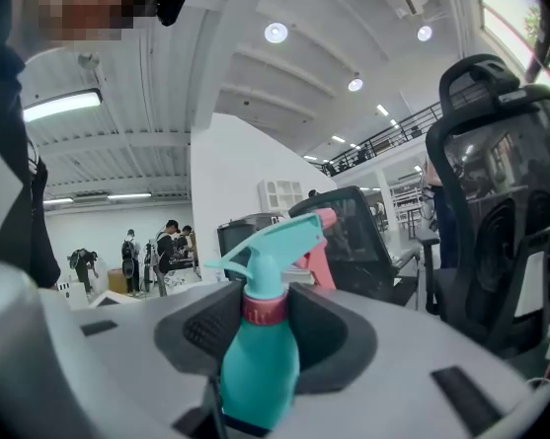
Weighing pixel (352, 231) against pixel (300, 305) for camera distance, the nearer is pixel (300, 305).
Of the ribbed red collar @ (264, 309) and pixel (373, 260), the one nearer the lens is the ribbed red collar @ (264, 309).
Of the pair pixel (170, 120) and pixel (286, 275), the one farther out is pixel (170, 120).
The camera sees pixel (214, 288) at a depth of 9 cm.
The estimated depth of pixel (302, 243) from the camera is 11 cm.
